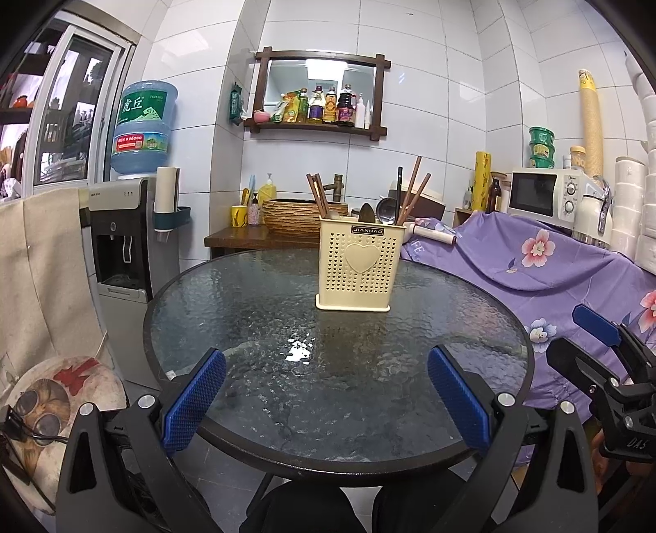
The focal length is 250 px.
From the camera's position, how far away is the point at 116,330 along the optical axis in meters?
0.806

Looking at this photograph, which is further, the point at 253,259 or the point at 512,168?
the point at 512,168

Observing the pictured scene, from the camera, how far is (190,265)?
3.364 ft

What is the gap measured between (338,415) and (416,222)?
36.96 inches

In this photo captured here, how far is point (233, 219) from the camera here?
3.871 feet

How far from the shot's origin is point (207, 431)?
17.5cm

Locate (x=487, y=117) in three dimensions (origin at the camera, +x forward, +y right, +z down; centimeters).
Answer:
(114.5, 103.6, -102.5)

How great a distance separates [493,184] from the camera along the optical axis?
103.3 centimetres

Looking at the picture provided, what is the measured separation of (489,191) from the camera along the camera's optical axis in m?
1.053

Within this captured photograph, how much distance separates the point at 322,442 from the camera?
0.613 feet

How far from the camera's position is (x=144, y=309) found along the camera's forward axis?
780 millimetres

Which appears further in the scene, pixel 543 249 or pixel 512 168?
pixel 512 168

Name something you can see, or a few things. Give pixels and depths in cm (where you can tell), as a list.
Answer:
- round glass table (246,410)
- cream utensil caddy (356,264): 40.9 cm

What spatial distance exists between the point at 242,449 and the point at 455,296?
1.795ft

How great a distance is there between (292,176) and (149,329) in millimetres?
1171

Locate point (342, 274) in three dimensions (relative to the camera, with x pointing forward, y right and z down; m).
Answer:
(0.416, 0.024, -0.002)

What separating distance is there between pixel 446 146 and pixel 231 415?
5.249 ft

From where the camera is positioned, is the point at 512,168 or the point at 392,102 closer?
the point at 512,168
